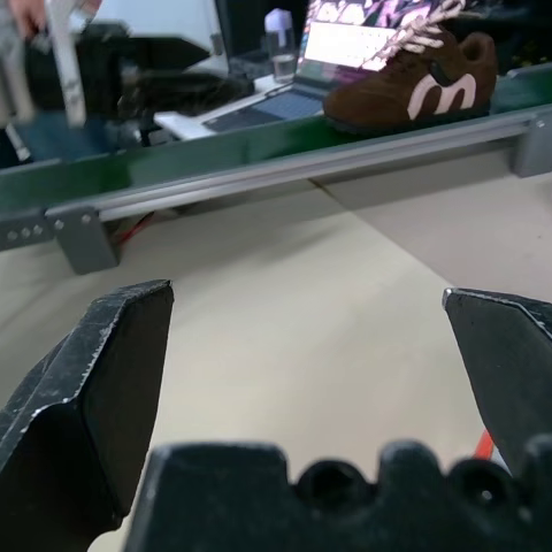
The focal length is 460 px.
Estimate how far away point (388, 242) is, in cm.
41.1
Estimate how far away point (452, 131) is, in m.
0.422
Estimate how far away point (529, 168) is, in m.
0.460
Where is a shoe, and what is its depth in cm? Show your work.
Position in the image: (435, 79)
Endpoints: (362, 134), (487, 36)
Span in the image = sqrt((487 - 362)**2 + (134 - 36)**2) = 159 px
Real span ~ 14.1 cm
Depth = focal length * real span / span in the image = 460 * 14.1 / 159 = 40.8 cm
